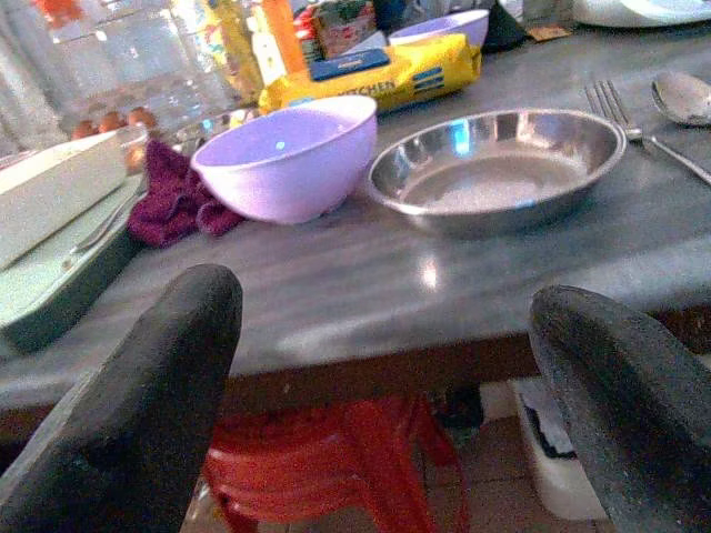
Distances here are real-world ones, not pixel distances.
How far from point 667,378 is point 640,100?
370 millimetres

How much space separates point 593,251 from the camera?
0.722 ft

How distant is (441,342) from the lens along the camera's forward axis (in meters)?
0.215

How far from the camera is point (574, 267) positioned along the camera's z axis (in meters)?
0.214

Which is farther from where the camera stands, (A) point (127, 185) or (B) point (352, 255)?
(A) point (127, 185)

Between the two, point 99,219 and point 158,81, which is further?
point 158,81

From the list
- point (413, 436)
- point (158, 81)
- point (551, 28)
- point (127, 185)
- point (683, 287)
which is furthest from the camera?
point (158, 81)

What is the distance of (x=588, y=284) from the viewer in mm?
202

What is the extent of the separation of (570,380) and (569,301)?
0.051 ft

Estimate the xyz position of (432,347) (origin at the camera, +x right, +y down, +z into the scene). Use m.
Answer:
(0.035, 0.040, 0.217)

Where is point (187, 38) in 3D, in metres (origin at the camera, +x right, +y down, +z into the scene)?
(-0.280, -0.364, 0.724)

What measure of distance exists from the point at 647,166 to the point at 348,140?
0.183m

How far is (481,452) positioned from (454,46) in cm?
76.2

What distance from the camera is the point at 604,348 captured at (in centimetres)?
7.6

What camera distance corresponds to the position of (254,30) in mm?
615

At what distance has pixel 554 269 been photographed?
0.216m

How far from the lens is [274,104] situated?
48.4cm

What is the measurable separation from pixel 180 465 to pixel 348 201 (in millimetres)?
278

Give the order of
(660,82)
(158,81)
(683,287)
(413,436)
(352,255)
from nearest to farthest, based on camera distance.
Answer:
(683,287) → (352,255) → (660,82) → (413,436) → (158,81)

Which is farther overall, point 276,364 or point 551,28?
point 551,28

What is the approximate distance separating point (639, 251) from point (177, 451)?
0.217 metres

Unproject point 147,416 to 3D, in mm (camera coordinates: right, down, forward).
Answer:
(-28, 20, 60)

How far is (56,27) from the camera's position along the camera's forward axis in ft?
2.449
